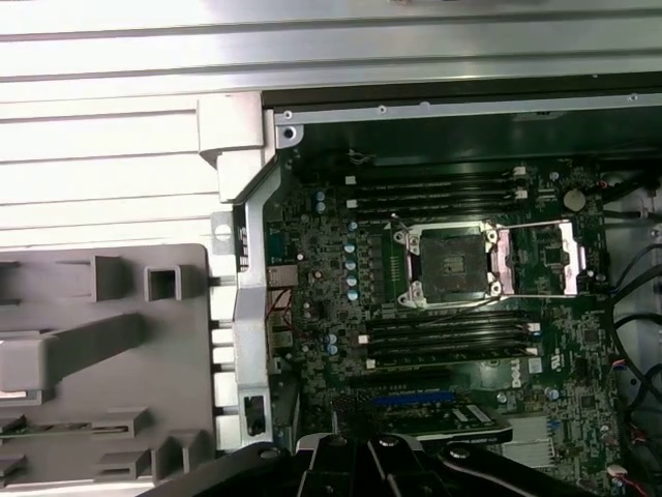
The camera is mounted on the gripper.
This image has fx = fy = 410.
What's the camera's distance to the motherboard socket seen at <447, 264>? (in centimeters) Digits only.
36
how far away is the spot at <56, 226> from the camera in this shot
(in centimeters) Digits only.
38
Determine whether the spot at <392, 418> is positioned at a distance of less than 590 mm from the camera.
Yes
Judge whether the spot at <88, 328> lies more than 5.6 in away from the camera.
Yes
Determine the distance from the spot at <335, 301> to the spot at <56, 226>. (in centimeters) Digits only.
27
